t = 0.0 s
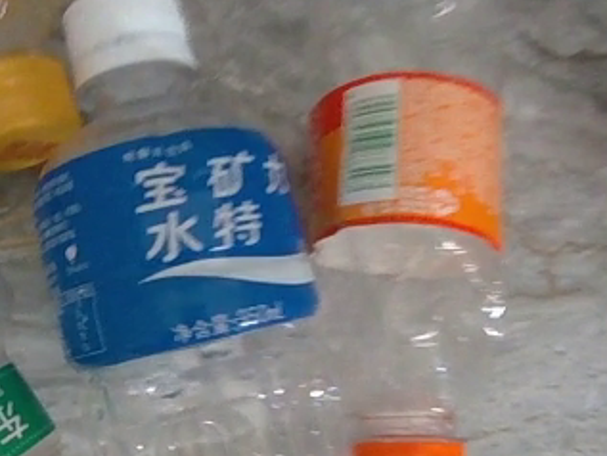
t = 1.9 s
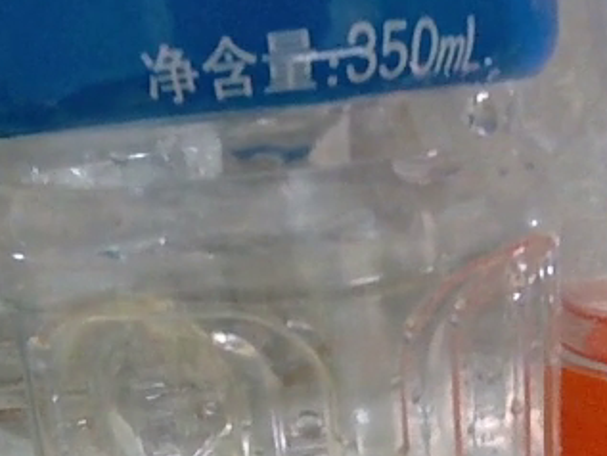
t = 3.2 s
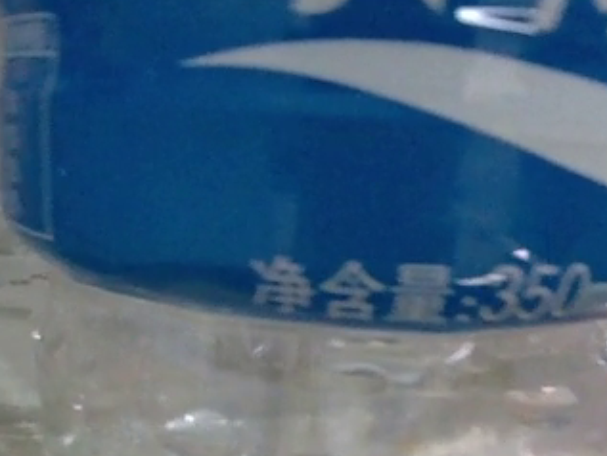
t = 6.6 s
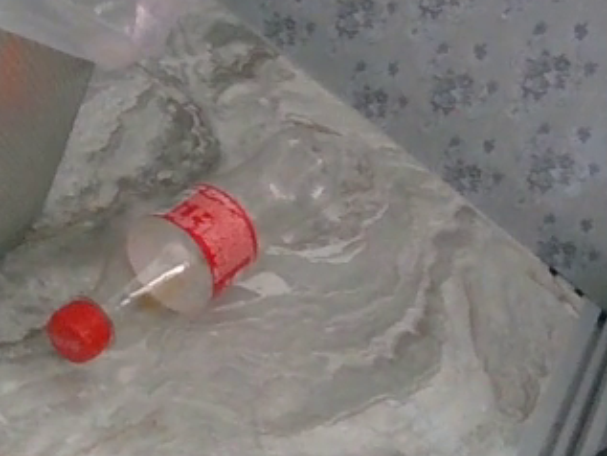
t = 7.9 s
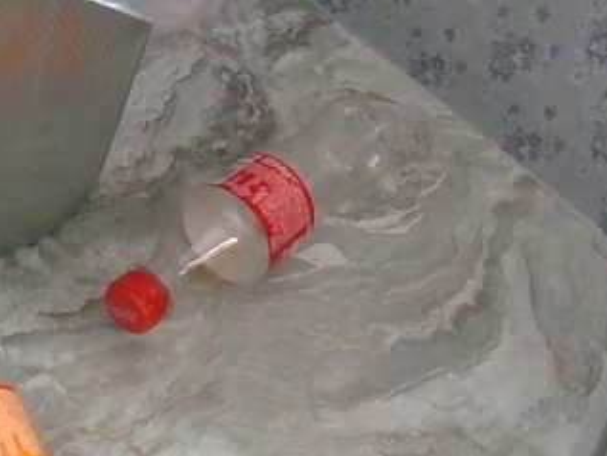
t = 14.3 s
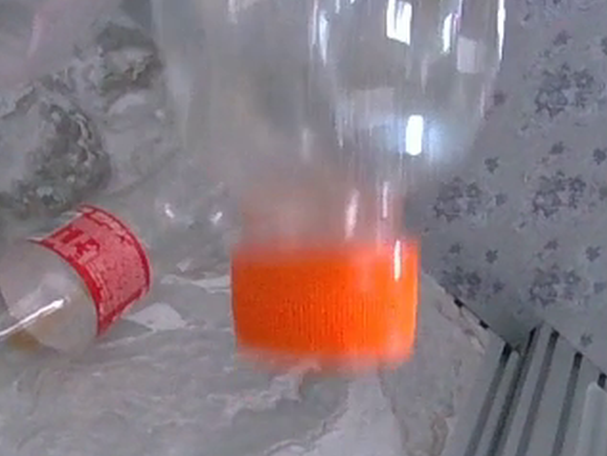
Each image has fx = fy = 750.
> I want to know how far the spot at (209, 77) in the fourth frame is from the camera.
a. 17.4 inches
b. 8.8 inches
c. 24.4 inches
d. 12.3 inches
c. 24.4 inches
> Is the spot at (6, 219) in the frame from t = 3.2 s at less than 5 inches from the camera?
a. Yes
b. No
a. Yes
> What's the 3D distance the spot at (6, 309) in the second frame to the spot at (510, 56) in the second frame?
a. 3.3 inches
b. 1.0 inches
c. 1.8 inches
a. 3.3 inches
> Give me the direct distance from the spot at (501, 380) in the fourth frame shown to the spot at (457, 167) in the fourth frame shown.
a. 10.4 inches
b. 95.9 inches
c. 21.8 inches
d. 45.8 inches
a. 10.4 inches
